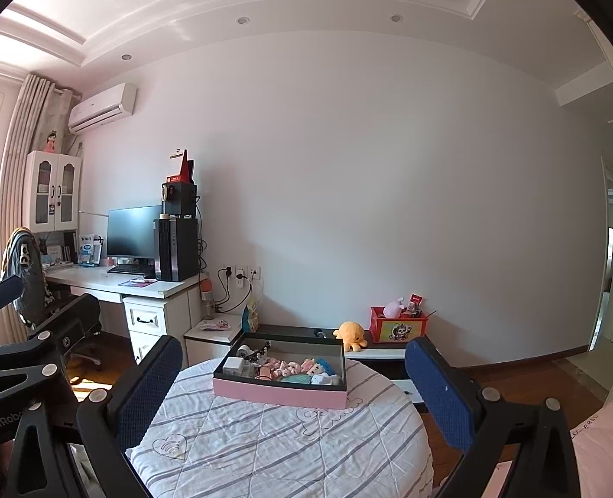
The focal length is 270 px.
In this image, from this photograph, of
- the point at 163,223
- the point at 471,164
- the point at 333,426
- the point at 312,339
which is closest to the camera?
the point at 333,426

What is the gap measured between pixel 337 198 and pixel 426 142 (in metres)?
0.75

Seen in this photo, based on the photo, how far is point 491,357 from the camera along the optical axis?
1.63 meters

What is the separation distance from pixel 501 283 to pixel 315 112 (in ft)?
5.88

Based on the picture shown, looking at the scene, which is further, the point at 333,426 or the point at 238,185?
the point at 238,185

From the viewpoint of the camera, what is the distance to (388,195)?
5.303 feet

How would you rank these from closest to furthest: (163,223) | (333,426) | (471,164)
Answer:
(333,426) < (163,223) < (471,164)

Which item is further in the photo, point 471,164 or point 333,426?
point 471,164

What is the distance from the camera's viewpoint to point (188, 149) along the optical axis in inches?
66.43

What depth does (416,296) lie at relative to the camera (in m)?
1.63

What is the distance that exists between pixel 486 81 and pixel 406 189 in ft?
4.30

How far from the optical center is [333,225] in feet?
5.41

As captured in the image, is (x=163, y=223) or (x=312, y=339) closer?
(x=312, y=339)

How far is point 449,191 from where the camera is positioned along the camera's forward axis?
1583 mm

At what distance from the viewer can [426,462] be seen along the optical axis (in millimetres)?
301

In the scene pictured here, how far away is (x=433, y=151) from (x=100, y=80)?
3.07 m

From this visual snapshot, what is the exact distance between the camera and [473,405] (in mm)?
65

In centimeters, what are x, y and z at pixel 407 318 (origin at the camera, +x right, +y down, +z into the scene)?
(59.8, 40.0, 144.9)

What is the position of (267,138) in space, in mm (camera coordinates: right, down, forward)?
(-246, -735, 1646)

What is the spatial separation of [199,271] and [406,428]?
1567mm

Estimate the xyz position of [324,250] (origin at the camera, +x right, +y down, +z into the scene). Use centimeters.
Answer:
(11.3, 1.1, 166.2)

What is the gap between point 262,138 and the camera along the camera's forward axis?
5.407 feet

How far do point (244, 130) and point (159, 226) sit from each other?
0.85m
